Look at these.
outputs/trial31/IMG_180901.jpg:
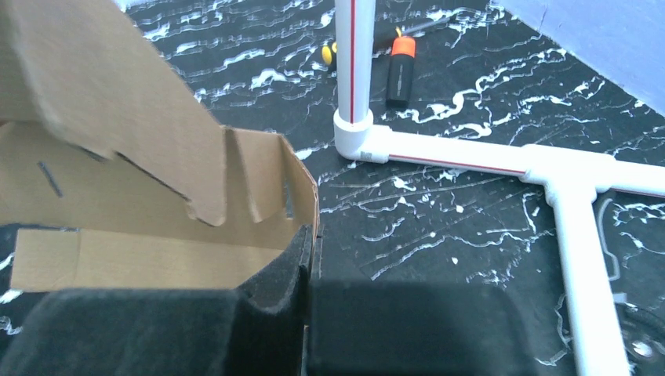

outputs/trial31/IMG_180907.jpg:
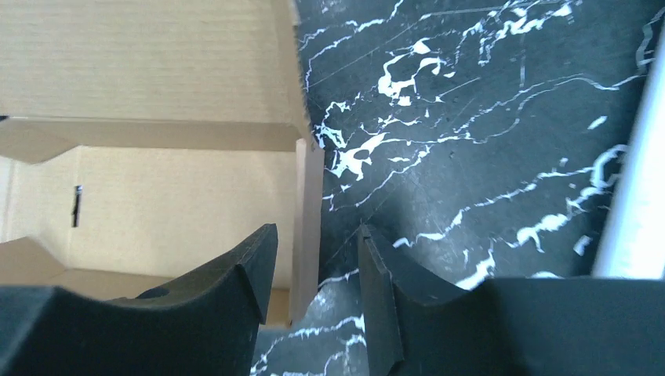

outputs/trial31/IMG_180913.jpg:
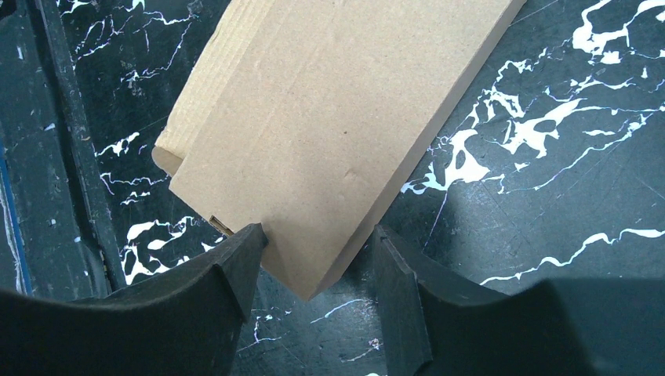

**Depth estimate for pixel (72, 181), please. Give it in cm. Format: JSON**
{"answer_cm": 26.5}

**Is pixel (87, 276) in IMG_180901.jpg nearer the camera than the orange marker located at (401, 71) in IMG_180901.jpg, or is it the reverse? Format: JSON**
{"answer": "pixel (87, 276) in IMG_180901.jpg"}

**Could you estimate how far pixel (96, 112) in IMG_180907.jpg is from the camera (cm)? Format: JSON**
{"answer_cm": 18.2}

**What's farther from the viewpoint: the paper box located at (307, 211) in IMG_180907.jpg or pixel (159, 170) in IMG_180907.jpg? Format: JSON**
{"answer": "pixel (159, 170) in IMG_180907.jpg"}

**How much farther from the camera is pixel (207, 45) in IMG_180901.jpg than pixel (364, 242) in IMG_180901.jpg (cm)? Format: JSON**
{"answer_cm": 16.1}

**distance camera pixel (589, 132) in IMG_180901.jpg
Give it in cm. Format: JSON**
{"answer_cm": 34.1}

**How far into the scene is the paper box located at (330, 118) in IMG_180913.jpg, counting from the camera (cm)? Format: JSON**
{"answer_cm": 14.5}

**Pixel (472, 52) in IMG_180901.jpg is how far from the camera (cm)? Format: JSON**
{"answer_cm": 41.7}

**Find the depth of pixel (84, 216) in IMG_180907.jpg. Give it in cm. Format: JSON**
{"answer_cm": 24.3}

